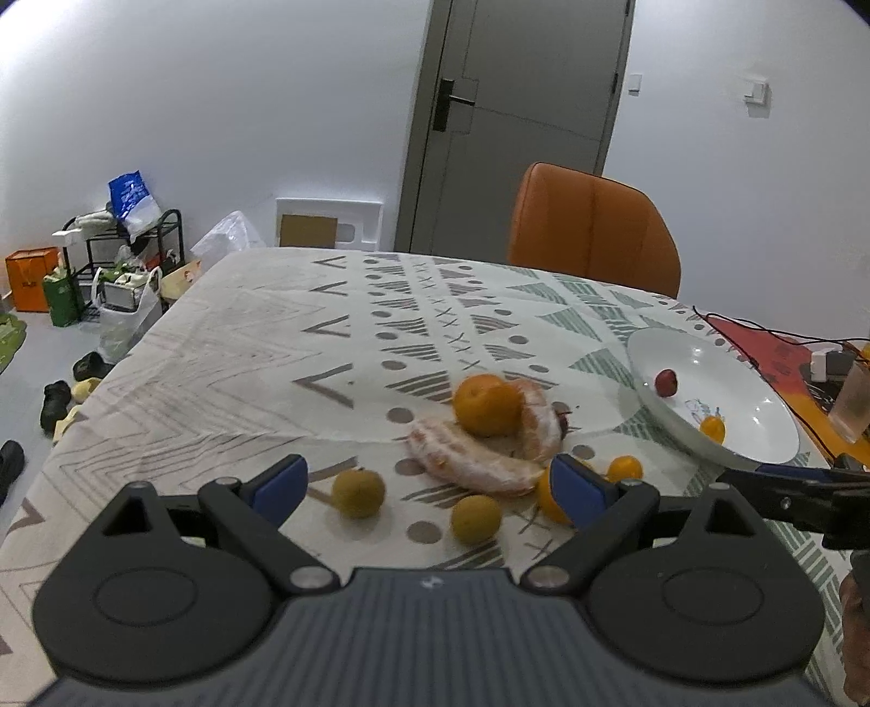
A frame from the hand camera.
Which is the smaller physical object here, the small greenish-brown fruit @ (358,489) or the small orange @ (488,406)?
(a) the small greenish-brown fruit (b) the small orange
a
Move the small dark red fruit @ (666,381), not the camera: which way, horizontally, gets it centred in the image?
(a) left (b) right
a
In the photo, is the small dark red fruit @ (666,381) further right or further left than the small orange @ (488,406)?
(a) left (b) right
b
Someone wants to drag the small greenish-brown fruit @ (358,489) to the plate @ (714,384). Do they drag it right or left in the picture?
(a) left (b) right
b
Is the plate @ (714,384) a place that the small greenish-brown fruit @ (358,489) reaches by moving closer to the camera or farther from the camera?
(a) farther (b) closer
a
